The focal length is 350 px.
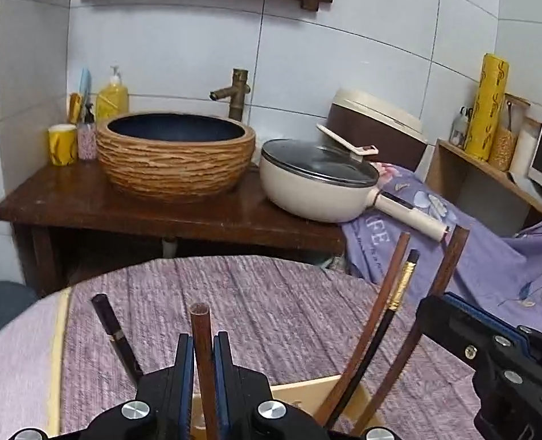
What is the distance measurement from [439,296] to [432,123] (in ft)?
3.93

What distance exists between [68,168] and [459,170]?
1330 millimetres

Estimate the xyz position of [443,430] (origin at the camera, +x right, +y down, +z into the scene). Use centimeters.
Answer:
(22.8, 24.5, 33.6)

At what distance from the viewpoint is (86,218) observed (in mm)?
644

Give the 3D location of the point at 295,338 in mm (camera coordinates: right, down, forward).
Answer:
(36, 155, 446)

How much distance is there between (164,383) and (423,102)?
49.83 inches

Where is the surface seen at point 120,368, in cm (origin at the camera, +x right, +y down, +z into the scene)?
(-16.2, 16.5, 33.6)

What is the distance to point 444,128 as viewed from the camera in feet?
3.81

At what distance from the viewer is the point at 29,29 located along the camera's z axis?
620mm

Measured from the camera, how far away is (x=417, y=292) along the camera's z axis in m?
0.71

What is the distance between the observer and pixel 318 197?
716 mm

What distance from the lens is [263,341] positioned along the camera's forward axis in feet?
1.40

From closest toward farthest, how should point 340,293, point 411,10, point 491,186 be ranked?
1. point 340,293
2. point 411,10
3. point 491,186

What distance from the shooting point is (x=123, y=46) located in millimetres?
898

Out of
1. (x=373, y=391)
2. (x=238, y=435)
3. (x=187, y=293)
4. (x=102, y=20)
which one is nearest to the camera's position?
(x=238, y=435)

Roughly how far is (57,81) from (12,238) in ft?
1.59

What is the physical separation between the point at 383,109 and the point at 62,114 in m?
0.95

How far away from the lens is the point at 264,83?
1023mm

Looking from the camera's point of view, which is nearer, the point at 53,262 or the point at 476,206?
the point at 53,262

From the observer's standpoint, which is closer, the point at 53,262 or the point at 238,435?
the point at 238,435

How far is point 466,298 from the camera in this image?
67.1cm

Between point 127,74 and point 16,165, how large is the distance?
44.3 centimetres

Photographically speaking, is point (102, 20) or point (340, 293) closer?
point (340, 293)
